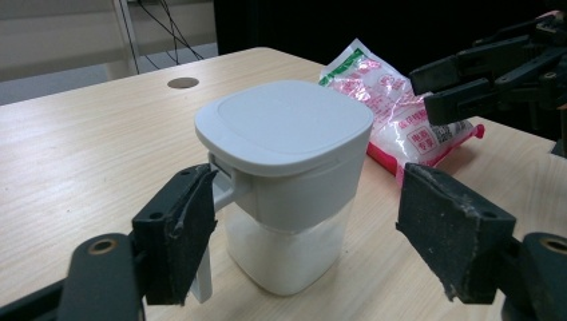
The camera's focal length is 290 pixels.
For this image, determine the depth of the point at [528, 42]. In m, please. 0.22 meters
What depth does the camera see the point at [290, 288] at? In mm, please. 180 millimeters
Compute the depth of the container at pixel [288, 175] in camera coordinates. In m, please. 0.13 meters
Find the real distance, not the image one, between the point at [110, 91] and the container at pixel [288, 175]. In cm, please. 42 centimeters
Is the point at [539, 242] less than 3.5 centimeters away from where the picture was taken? nope
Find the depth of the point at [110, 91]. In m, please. 0.43 meters
